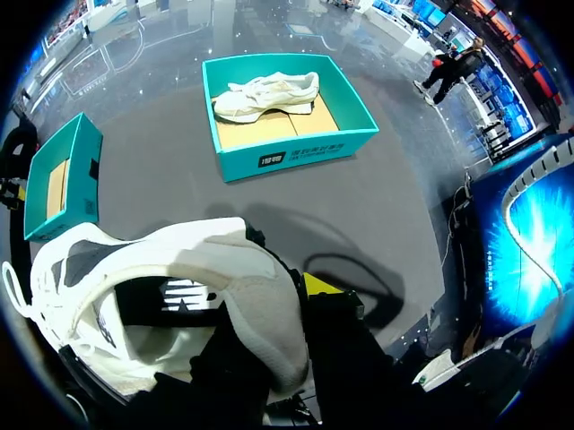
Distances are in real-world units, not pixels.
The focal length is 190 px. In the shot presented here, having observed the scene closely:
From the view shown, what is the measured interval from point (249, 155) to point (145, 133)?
36.5cm

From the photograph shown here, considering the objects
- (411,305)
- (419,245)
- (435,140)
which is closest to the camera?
(411,305)

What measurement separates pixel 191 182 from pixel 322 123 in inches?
15.83

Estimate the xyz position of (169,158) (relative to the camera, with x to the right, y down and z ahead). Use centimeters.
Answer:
(-31.3, -12.3, 40.4)

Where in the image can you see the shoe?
[179, 296]

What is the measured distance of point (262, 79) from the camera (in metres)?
0.402

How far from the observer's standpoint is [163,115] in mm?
422

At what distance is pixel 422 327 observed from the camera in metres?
1.292

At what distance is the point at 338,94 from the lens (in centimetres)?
48.0

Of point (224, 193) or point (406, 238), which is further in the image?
point (406, 238)

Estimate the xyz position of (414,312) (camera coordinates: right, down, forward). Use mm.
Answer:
(418, 360, 470)

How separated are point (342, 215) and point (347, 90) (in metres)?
0.344

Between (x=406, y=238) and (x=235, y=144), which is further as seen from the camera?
(x=406, y=238)

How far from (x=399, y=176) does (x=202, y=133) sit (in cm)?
62.6

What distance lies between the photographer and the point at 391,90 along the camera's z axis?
6.645 ft

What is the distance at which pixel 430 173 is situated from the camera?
70.27 inches

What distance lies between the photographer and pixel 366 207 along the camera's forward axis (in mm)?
506

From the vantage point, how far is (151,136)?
0.401 meters
